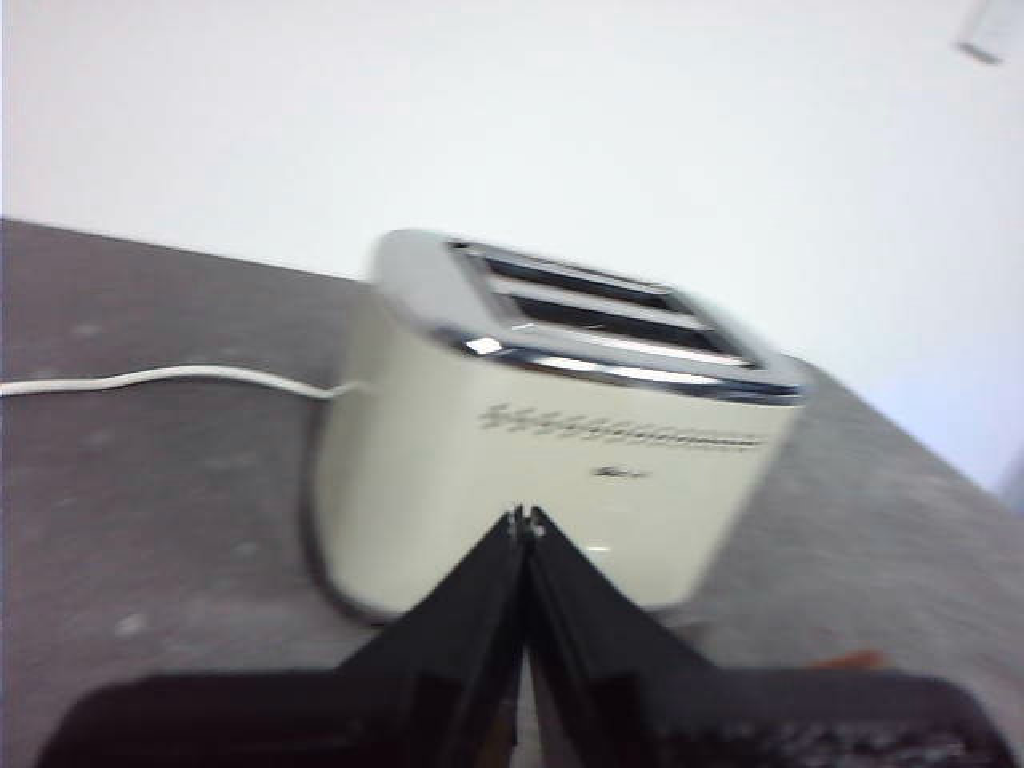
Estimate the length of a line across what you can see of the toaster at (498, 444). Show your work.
Real size ~ 23.8 cm
Edges: (330, 406), (742, 500)
Size in pixels = sqrt((742 - 330)**2 + (500 - 406)**2) = 423 px
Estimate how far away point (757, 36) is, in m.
0.822
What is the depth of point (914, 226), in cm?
103.5
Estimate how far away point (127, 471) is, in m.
0.433
